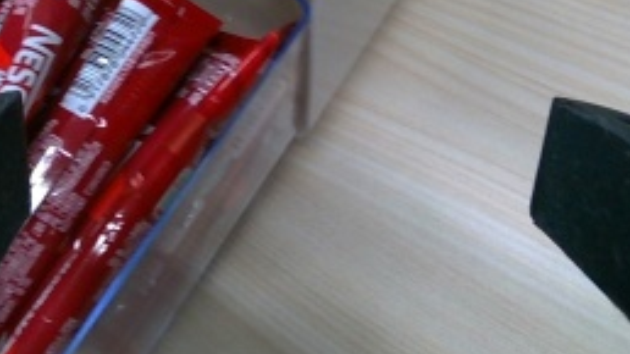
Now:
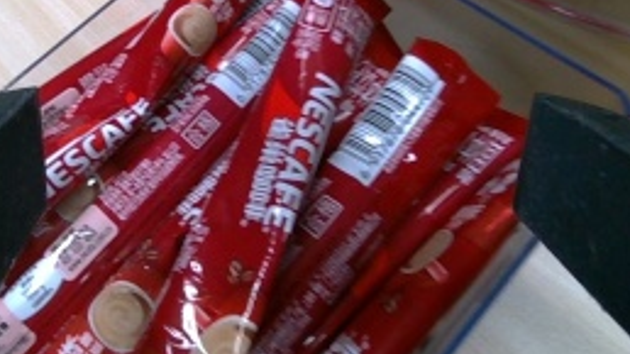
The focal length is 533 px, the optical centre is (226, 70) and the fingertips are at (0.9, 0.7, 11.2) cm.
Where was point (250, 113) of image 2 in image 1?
out of view
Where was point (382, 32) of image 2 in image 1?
out of view
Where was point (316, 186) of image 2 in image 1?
[43, 127]
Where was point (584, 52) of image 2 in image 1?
out of view
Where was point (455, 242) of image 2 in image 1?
[156, 151]
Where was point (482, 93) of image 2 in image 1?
[203, 22]
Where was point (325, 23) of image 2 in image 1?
out of view
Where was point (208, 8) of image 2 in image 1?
out of view
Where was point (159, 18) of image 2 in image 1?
out of view
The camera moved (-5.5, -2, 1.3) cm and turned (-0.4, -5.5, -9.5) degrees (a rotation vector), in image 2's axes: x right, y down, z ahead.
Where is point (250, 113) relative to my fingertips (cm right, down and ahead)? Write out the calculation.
Match in image 1: out of view, so can't triangulate
Depth by eye: about 12.7 cm
Right of the camera = (x - centre x) * depth / focal length = (250 - 226) * 12.7 / 533 = 0.6 cm
Down from the camera = (y - centre y) * depth / focal length = (113 - 70) * 12.7 / 533 = 1.0 cm
Offset = (right, down, depth) - fingertips = (0.6, 1.0, 12.7) - (0.9, 0.7, 11.2) = (-0.3, 0.3, 1.5) cm
Between the fingers? maybe
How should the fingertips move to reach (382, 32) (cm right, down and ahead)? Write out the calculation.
Match in image 1: out of view, so can't triangulate
Depth by eye: about 16.2 cm
Right of the camera = (x - centre x) * depth / focal length = (382 - 226) * 16.2 / 533 = 4.7 cm
Down from the camera = (y - centre y) * depth / focal length = (32 - 70) * 16.2 / 533 = -1.2 cm
Offset = (right, down, depth) - fingertips = (4.7, -1.2, 16.2) - (0.9, 0.7, 11.2) = (3.8, -1.9, 5.0) cm
Between the fingers? no
